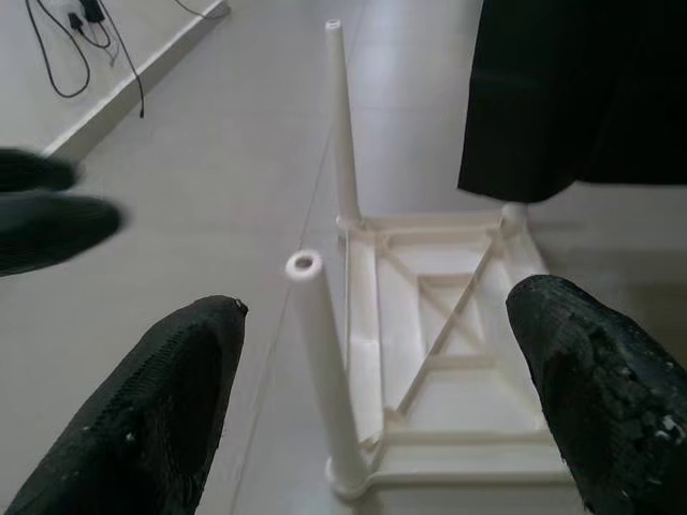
Input: Camera distance of the surface at <627, 379>?
(A) 0.133 m (B) 0.063 m
Output: B
Input: Camera distance of the surface at <186, 354>?
(A) 0.073 m (B) 0.034 m
Output: A
Input: Camera distance of the surface at <471, 82>?
(A) 0.307 m (B) 0.606 m
Output: B
Input: Camera distance of the surface at <262, 494>?
(A) 0.565 m (B) 1.074 m (C) 3.875 m (D) 2.040 m
Output: A
Input: Camera distance of the surface at <282, 489>?
(A) 0.567 m (B) 1.280 m (C) 0.852 m (D) 1.923 m
Output: A
Input: Camera distance of the surface at <537, 295>?
(A) 0.090 m (B) 0.145 m
Output: A
